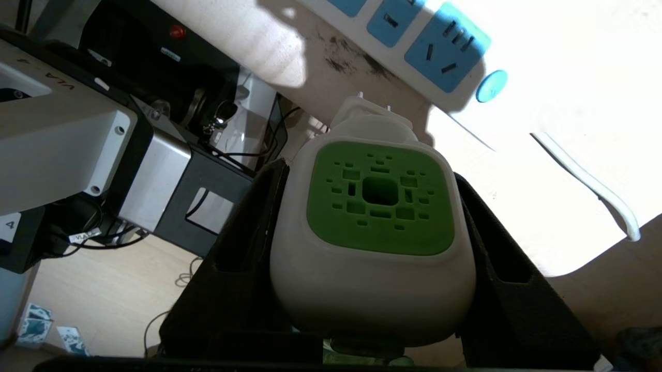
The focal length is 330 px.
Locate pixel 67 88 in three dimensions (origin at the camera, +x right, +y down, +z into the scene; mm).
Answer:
(-298, -111, 378)

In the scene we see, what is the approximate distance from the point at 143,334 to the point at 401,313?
1.983m

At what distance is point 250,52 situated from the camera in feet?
0.710

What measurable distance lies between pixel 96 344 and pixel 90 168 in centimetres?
177.5

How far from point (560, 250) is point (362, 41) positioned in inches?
9.51

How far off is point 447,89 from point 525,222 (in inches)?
5.76

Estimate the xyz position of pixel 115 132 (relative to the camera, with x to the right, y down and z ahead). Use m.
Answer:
(-0.267, -0.067, 0.414)

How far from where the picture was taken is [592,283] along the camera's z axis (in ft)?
4.122

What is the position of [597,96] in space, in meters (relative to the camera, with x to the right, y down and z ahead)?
(0.178, -0.060, 0.222)

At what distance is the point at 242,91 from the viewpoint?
0.859m

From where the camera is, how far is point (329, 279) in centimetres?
7.2

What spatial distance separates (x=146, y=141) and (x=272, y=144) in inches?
22.13

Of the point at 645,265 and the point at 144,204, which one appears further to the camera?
the point at 645,265

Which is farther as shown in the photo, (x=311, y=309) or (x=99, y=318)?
(x=99, y=318)

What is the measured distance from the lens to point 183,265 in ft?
4.847

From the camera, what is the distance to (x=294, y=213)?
80 mm

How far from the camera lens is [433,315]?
7.2 cm

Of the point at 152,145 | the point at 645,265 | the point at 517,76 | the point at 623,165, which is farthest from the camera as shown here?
the point at 645,265

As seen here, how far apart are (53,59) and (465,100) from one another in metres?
0.481

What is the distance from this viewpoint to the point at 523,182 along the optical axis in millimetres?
254

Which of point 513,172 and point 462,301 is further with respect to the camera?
point 513,172

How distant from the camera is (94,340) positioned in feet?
5.564

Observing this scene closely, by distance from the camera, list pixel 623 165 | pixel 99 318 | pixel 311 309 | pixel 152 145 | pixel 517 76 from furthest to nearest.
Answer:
pixel 99 318 → pixel 152 145 → pixel 623 165 → pixel 517 76 → pixel 311 309
